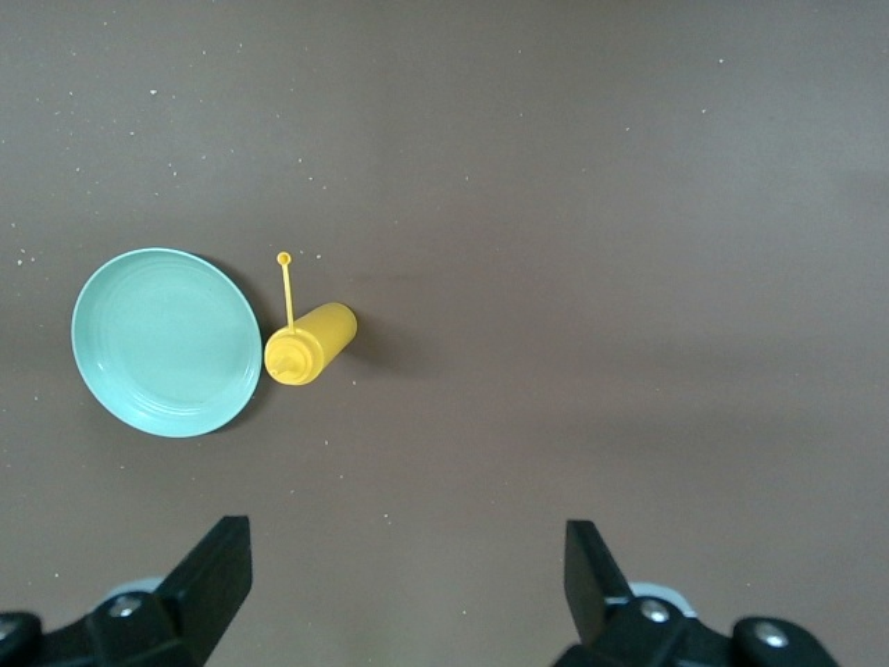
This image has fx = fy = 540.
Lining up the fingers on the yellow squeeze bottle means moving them 10.0 cm to the left and 2.1 cm up.
